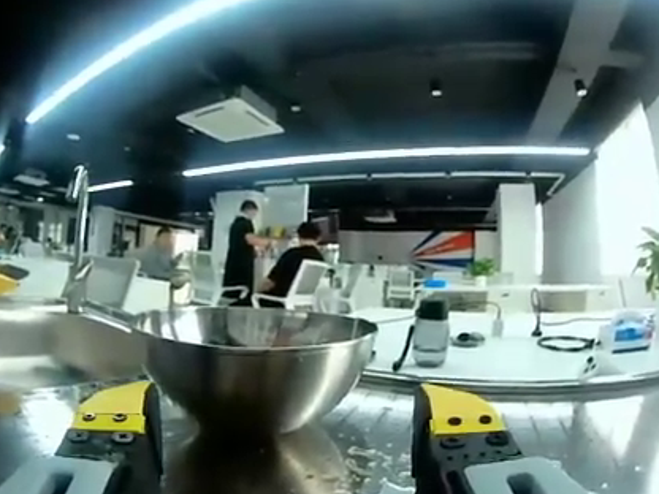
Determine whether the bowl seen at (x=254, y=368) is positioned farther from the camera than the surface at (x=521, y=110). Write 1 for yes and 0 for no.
0
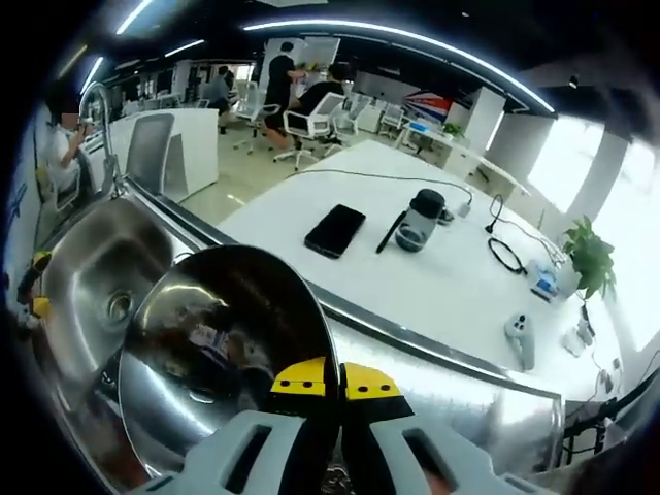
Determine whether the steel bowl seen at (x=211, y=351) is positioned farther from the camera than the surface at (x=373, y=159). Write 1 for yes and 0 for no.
0
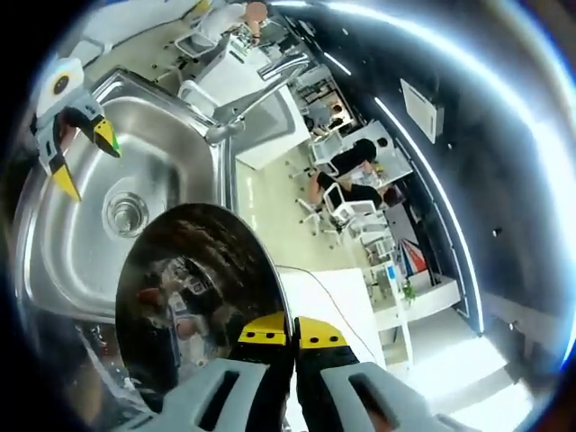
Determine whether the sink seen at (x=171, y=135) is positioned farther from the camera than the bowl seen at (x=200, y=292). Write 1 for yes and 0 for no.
1
